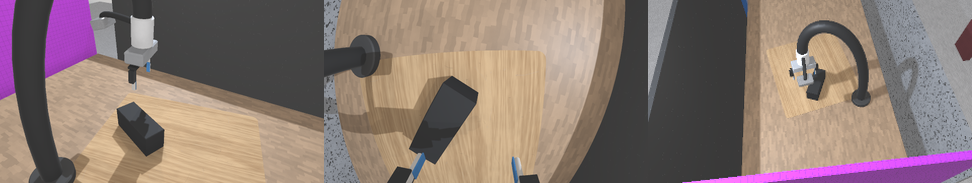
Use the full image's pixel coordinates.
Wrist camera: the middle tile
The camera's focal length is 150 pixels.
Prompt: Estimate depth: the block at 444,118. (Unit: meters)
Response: 0.217 m

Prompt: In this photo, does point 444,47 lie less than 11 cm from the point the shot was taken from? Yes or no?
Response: No

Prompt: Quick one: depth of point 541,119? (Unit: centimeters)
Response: 28.6 cm

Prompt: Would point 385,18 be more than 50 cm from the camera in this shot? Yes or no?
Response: No

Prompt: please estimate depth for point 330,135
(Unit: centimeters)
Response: 36.1 cm

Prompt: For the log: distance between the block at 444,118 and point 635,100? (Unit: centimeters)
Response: 51.4 cm

